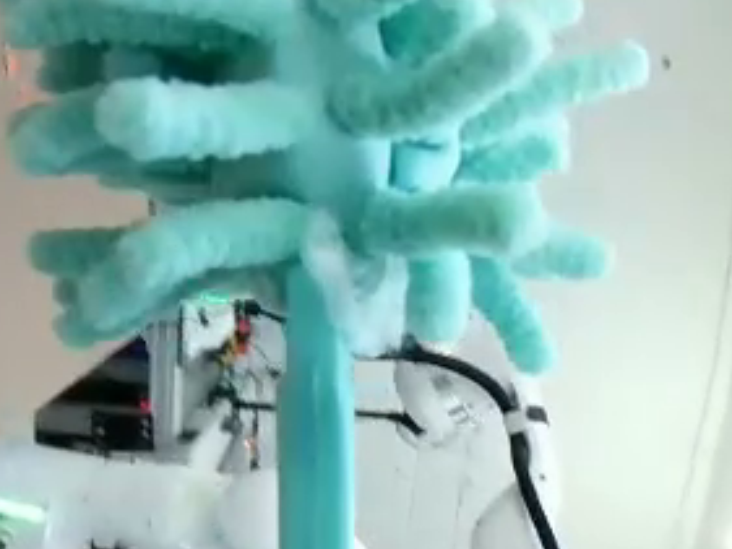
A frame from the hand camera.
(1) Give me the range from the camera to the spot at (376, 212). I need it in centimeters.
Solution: 11.0 cm
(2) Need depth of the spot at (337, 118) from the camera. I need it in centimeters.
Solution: 11.1 cm
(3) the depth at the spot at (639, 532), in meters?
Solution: 3.835 m
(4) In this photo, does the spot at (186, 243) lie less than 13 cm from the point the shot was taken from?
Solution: yes
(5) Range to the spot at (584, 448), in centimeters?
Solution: 382.4 cm
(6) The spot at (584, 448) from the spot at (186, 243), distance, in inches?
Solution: 153.7 in
